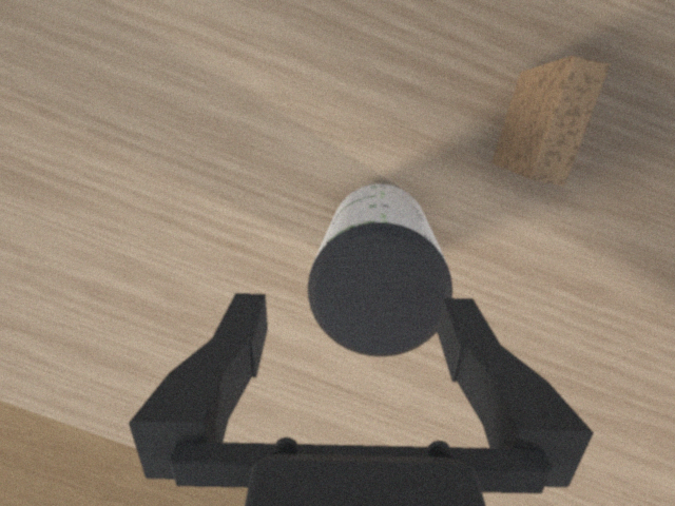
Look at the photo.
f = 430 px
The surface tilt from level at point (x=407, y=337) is 0 degrees.
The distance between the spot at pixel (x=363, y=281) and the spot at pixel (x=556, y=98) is 12.7 cm.
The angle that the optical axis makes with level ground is 72 degrees.
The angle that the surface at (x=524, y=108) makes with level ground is 90 degrees.
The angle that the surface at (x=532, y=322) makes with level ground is 0 degrees.
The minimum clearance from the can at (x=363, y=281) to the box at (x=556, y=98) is 5.4 cm.
